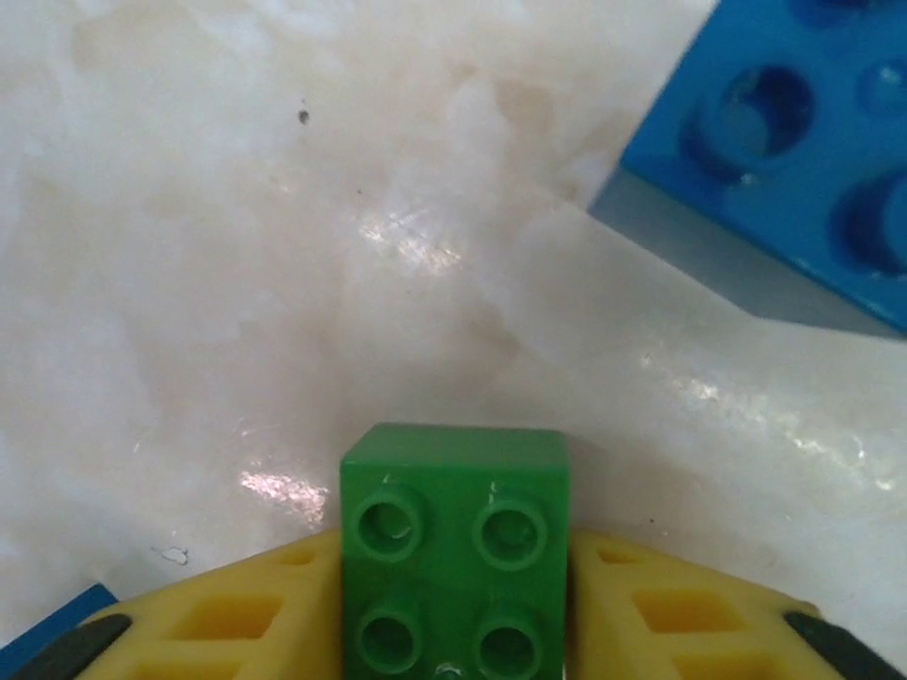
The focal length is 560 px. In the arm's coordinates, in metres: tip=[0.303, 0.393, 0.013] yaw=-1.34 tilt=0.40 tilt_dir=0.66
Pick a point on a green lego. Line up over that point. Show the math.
Green lego: at (454, 495)
Spot straight below the gripper: (457, 556)
Gap right in the image: about 0.003 m
Gap up in the image: about 0.016 m
Image right, in the arm's axes = (cos(yaw), sin(yaw)) = (cos(-1.34), sin(-1.34)) = (0.229, -0.973)
Image up, in the arm's axes = (-sin(yaw), cos(yaw)) = (0.973, 0.229)
Move = gap right * image right + gap up * image up = 0.003 * (0.229, -0.973) + 0.016 * (0.973, 0.229) = (0.016, 0.001) m
Goal = tip + move = (0.303, 0.393) + (0.016, 0.001) = (0.319, 0.394) m
Distance to move = sqrt(0.016^2 + 0.001^2) = 0.016 m
Lined up before the move (within 0.02 m)? 0.016 < 0.02, so yes
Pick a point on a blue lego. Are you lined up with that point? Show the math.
Blue lego: at (794, 155)
Spot straight below the gripper: (457, 556)
Gap right in the image: about 0.035 m
Gap up in the image: about 0.054 m
Image right, in the arm's axes = (cos(yaw), sin(yaw)) = (cos(-1.34), sin(-1.34)) = (0.229, -0.973)
Image up, in the arm's axes = (-sin(yaw), cos(yaw)) = (0.973, 0.229)
Move = gap right * image right + gap up * image up = 0.035 * (0.229, -0.973) + 0.054 * (0.973, 0.229) = (0.061, -0.022) m
Goal = tip + move = (0.303, 0.393) + (0.061, -0.022) = (0.364, 0.371) m
Distance to move = sqrt(0.061^2 + (-0.022)^2) = 0.065 m
Lined up (within 0.02 m)? 0.065 >= 0.02, so no
